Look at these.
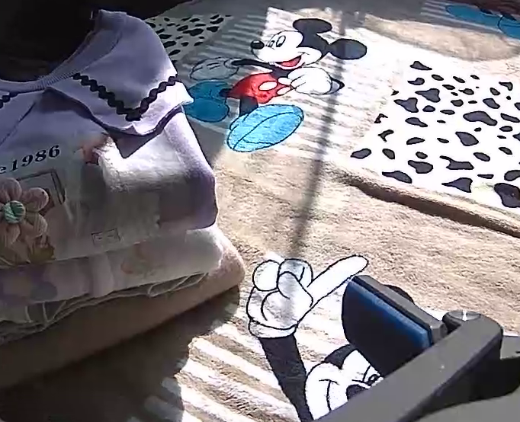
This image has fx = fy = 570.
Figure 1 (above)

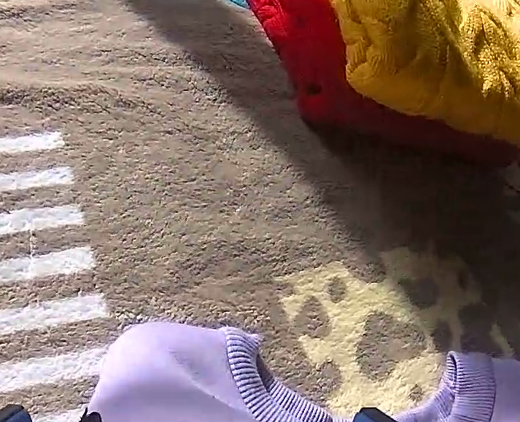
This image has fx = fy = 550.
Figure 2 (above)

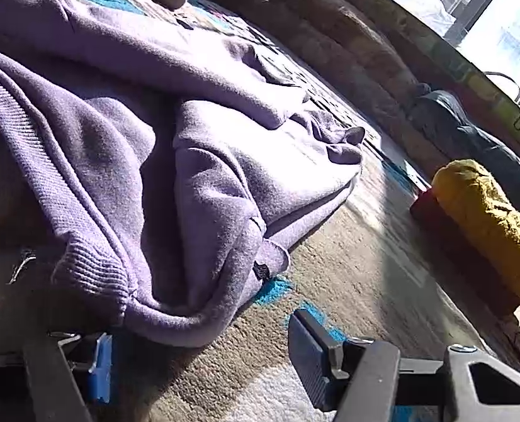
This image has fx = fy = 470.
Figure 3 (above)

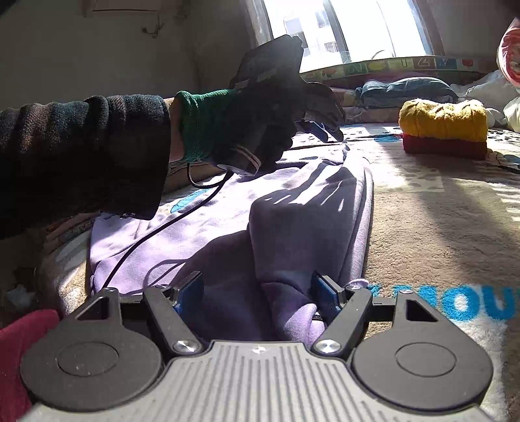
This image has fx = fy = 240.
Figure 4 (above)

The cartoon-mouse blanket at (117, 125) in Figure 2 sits 27.9 centimetres from the camera.
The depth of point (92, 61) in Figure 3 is 23.4 centimetres.
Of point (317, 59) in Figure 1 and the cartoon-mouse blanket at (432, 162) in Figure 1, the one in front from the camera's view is the cartoon-mouse blanket at (432, 162) in Figure 1.
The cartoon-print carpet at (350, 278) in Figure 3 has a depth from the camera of 29.4 centimetres.
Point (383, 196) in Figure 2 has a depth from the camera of 33.0 centimetres.
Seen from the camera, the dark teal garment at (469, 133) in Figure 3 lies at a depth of 133.6 centimetres.
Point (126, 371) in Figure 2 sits 18.1 centimetres from the camera.
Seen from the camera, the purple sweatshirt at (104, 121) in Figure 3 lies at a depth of 19.8 centimetres.
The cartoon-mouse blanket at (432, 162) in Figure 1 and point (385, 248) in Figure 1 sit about 15.9 centimetres from each other.
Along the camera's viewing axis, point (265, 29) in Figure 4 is 150.2 centimetres out.
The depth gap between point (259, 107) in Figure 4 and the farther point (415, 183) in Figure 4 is 5.0 centimetres.
